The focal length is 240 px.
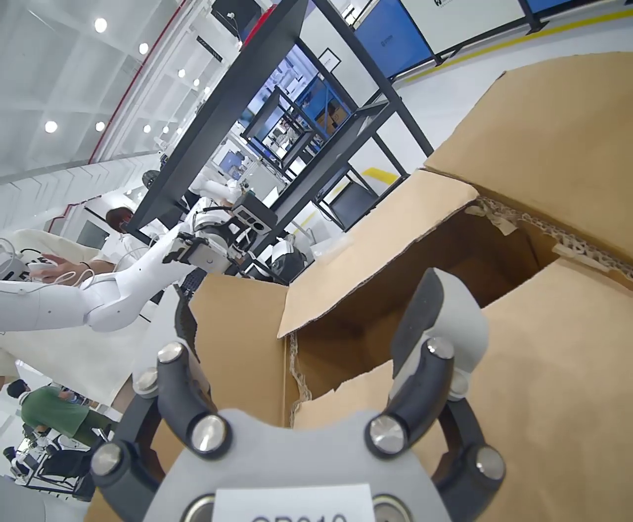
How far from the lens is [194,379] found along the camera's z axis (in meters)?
0.071

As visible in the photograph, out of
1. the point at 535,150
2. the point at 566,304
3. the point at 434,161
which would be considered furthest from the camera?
the point at 434,161

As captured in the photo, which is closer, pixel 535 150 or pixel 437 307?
pixel 437 307

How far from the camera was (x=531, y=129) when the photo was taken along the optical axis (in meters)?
0.172

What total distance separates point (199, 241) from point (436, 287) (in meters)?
0.343

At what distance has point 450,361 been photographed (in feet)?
0.219

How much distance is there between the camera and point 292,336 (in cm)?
28.6

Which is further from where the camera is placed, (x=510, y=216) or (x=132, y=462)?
(x=510, y=216)

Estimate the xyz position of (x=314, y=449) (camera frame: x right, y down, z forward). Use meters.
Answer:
(0.001, 0.047, 0.059)

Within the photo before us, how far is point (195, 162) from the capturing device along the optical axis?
0.723 metres

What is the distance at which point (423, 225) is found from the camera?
8.49 inches

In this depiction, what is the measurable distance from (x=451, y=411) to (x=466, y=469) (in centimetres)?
1.5

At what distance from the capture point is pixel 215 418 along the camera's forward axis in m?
0.061

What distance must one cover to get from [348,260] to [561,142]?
0.654 feet

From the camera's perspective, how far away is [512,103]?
7.95 inches

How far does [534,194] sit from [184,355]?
21.5 centimetres

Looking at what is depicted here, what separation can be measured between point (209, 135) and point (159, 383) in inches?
29.16

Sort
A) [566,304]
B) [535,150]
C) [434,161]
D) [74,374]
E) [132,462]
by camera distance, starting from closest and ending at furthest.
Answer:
[132,462], [566,304], [535,150], [434,161], [74,374]

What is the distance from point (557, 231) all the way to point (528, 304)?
0.049 meters

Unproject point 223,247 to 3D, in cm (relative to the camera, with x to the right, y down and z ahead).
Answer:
(-14.2, -1.9, 40.0)

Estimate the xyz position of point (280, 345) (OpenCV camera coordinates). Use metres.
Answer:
(-0.033, 0.098, 0.273)

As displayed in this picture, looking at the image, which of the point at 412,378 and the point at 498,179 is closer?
the point at 412,378

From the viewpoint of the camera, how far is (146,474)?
0.206 feet
